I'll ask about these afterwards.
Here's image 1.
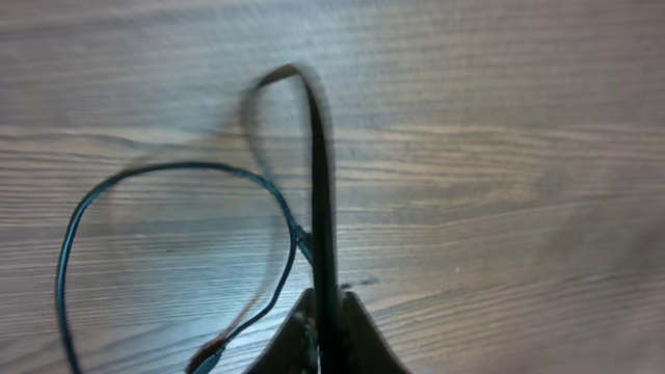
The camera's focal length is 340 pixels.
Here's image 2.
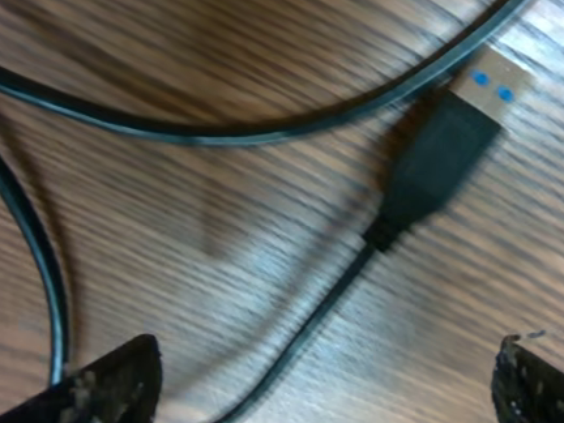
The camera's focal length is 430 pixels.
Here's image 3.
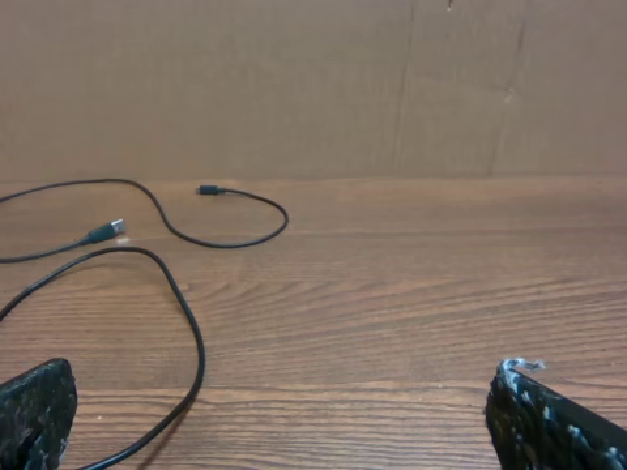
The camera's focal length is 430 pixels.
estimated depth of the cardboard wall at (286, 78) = 55.7cm.
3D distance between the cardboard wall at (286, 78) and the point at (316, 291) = 30.8cm.
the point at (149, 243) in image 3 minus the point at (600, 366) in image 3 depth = 13.2cm.
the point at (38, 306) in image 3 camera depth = 36.1cm.
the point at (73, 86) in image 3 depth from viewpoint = 53.9cm.
